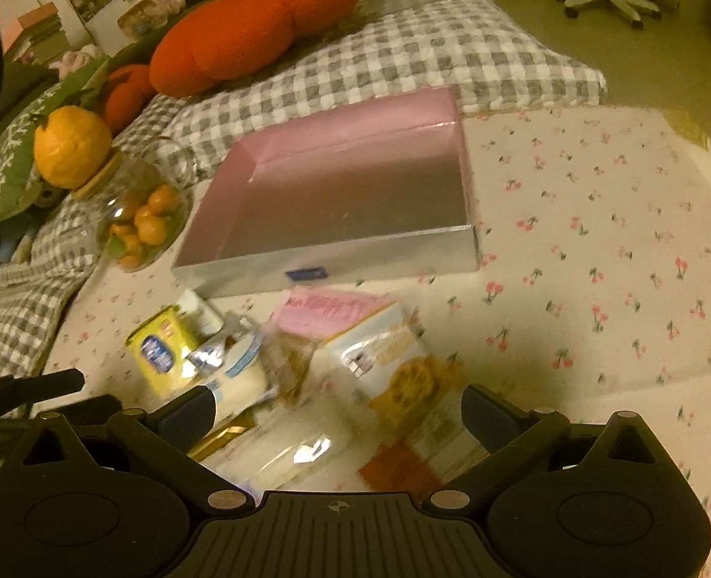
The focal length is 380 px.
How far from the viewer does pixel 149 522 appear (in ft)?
0.145

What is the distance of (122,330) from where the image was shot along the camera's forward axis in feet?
1.181

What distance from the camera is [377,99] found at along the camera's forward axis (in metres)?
0.353

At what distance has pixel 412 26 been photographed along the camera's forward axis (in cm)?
38.5

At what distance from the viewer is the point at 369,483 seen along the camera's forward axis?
19.3 cm

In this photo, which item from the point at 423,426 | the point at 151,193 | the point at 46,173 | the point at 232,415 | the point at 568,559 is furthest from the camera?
the point at 151,193

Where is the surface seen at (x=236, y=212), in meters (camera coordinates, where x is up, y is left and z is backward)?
(0.083, 0.128, -0.392)

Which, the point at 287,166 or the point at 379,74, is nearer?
the point at 379,74

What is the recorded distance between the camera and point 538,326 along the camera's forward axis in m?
0.217

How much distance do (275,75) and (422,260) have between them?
13.32 inches

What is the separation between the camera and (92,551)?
3.4 centimetres

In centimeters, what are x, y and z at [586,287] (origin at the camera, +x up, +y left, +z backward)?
(0.2, -15.3, -21.9)

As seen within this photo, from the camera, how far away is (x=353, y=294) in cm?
24.5

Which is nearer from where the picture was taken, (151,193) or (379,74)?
(379,74)

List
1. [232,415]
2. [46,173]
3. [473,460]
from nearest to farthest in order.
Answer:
[473,460]
[232,415]
[46,173]

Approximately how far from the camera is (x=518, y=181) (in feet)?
0.946

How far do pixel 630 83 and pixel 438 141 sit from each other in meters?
1.048

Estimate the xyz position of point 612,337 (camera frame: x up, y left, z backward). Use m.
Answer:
(-0.029, -0.159, -0.194)

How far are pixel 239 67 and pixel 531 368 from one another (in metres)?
0.442

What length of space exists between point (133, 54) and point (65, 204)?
50.1 centimetres

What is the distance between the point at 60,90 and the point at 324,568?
0.797m

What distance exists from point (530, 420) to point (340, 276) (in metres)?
0.202

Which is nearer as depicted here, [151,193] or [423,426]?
[423,426]
